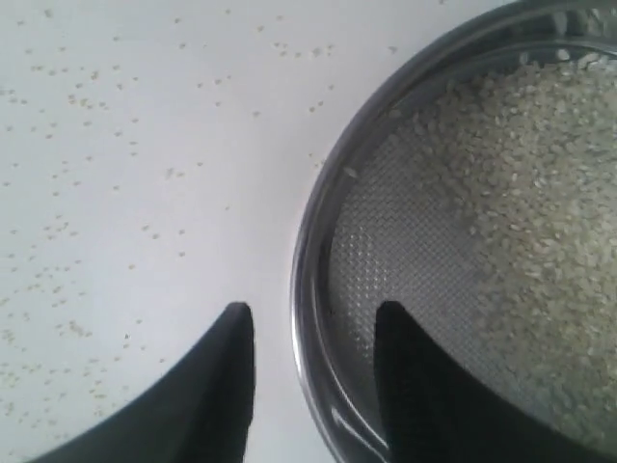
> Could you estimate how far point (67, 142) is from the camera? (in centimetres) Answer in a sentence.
Point (67, 142) is at a depth of 20.5 cm.
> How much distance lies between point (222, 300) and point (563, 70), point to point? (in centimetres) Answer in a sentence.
Point (563, 70) lies at a distance from point (222, 300) of about 17.3 cm.
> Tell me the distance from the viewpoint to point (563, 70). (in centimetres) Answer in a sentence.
Relative to the camera, point (563, 70) sits at a depth of 19.6 cm.
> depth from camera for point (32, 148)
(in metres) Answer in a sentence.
Along the camera's viewing axis, point (32, 148) is 0.205 m out.
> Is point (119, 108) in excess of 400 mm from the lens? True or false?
False
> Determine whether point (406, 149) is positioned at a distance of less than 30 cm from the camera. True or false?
True
